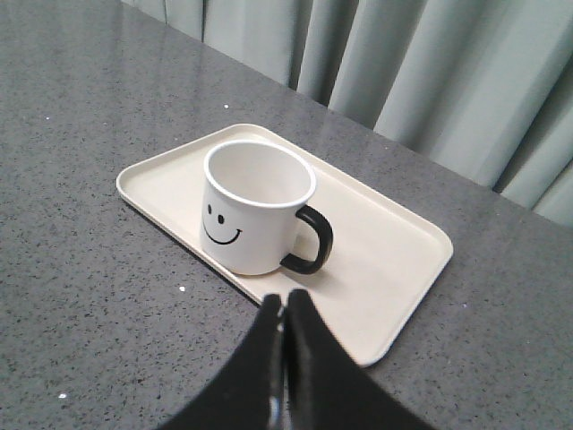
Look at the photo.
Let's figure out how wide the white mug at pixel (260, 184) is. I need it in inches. 3.4in
